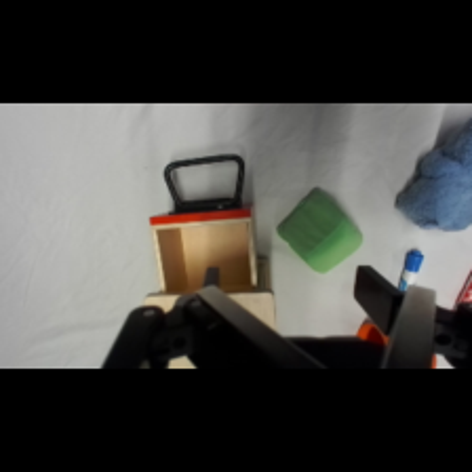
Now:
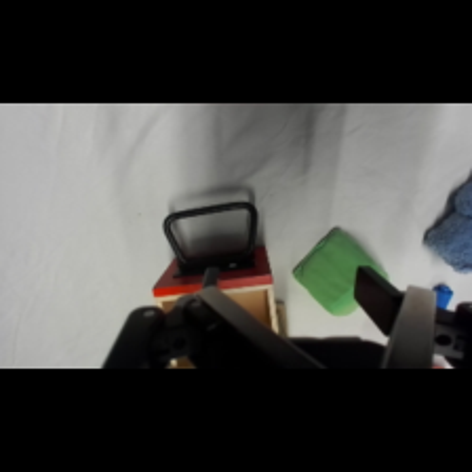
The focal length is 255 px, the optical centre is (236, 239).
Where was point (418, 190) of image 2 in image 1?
[389, 157]
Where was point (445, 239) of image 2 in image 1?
[411, 198]
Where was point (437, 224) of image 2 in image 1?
[406, 188]
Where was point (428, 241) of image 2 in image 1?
[398, 203]
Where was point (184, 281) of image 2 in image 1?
[177, 215]
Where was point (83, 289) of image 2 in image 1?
[91, 235]
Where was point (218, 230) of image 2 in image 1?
[212, 185]
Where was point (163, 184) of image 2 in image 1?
[167, 141]
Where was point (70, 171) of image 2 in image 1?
[91, 126]
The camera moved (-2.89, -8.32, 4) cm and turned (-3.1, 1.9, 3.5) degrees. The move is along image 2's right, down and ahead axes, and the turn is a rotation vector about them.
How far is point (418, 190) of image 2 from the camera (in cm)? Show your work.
Match in image 1: (389, 157)
Lens distortion: small
Without the rotation = (389, 157) rotated by (3.1, -1.9, -3.5) degrees = (375, 134)
Shift in y = 134 - 190 = -56 px
Pixels from centre = 134 - 239 = -105 px
Depth = (focal length * move down - pixels from centre * move ahead) / shift = (255 * (-8.32) - (-105) * 4) / (-56) = (-2121.6 - (-420)) / (-56) = -1701.6 / (-56) = 30.4 cm
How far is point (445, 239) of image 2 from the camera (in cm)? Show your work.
Match in image 1: (411, 198)
Lens distortion: small
Without the rotation = (411, 198) rotated by (3.1, -1.9, -3.5) degrees = (398, 174)
Shift in y = 174 - 239 = -65 px
Pixels from centre = 174 - 239 = -65 px
Depth = (focal length * move down - pixels from centre * move ahead) / shift = (255 * (-8.32) - (-65) * 4) / (-65) = (-2121.6 - (-260)) / (-65) = -1861.6 / (-65) = 28.6 cm
